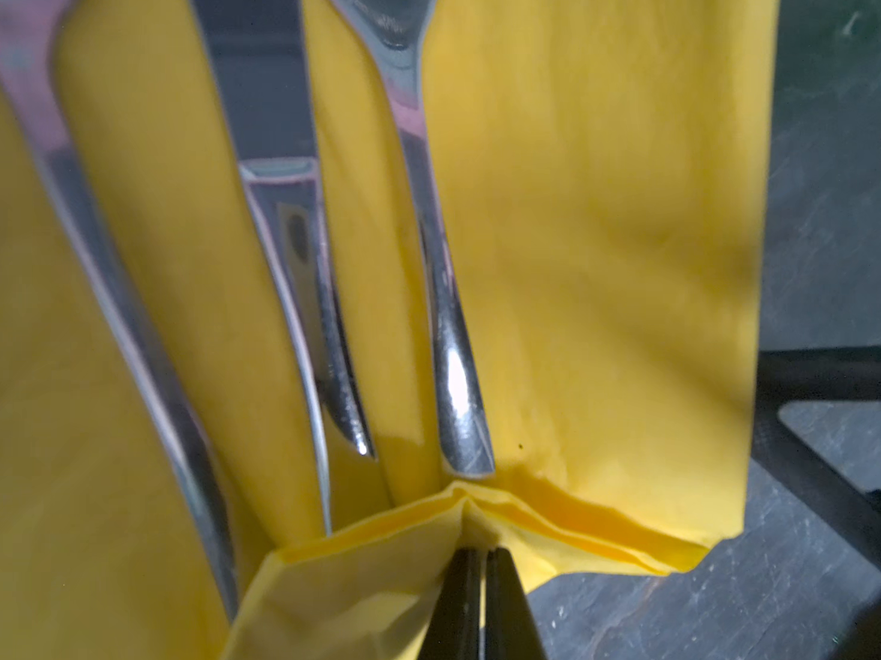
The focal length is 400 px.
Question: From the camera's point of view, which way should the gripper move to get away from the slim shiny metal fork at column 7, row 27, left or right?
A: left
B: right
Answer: B

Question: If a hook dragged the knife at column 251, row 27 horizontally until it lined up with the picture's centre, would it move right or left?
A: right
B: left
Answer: A

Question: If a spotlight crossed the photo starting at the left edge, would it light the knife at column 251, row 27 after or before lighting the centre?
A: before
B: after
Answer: A

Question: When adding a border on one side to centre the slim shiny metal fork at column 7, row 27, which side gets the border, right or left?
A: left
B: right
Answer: A

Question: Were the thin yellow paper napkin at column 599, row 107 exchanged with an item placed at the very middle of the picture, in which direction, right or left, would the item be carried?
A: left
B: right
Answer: B

